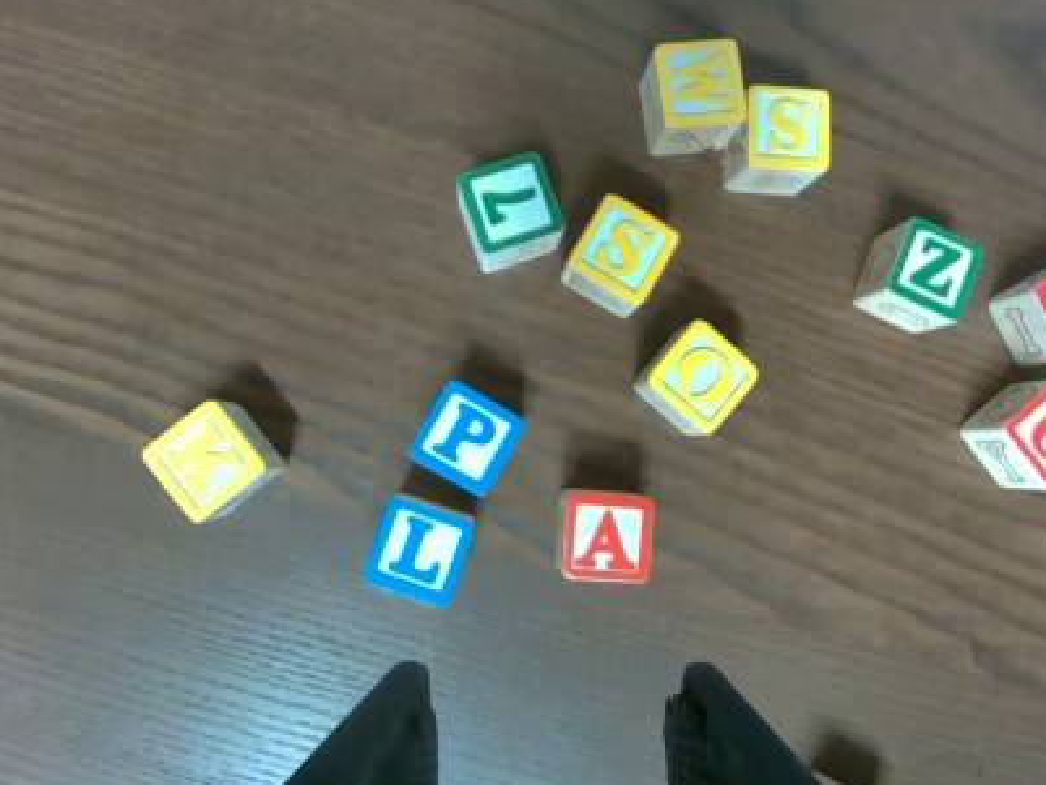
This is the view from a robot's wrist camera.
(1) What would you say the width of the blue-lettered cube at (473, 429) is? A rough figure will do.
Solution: Around 3 centimeters across.
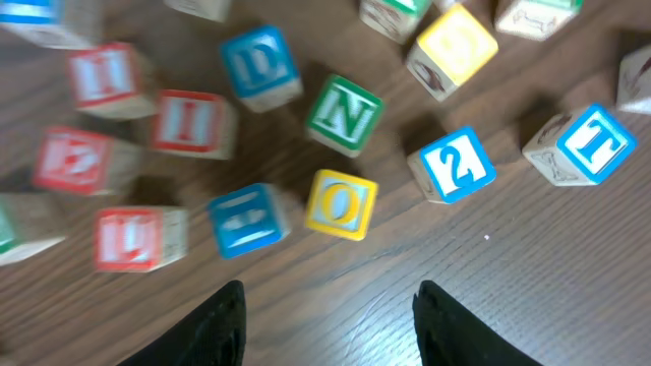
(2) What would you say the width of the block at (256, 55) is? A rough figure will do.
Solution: Around 3 centimeters across.
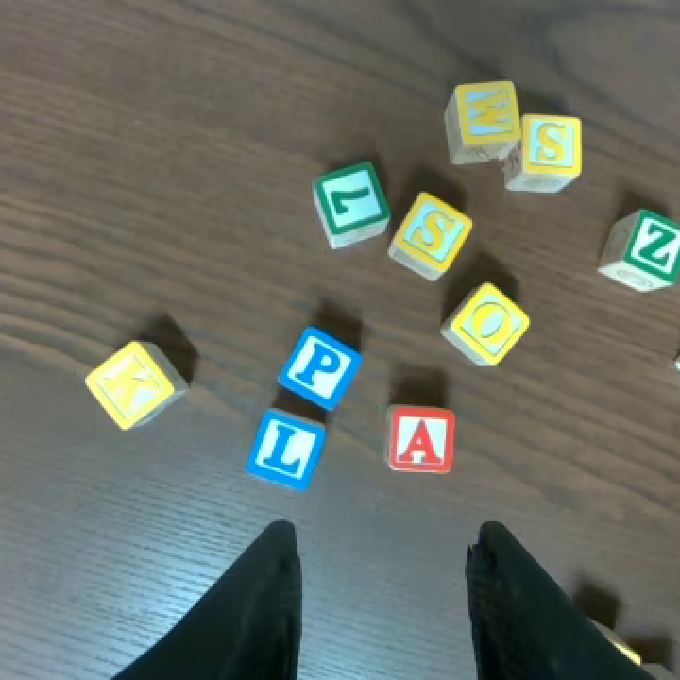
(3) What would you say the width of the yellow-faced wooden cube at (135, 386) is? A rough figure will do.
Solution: Around 3 centimeters across.
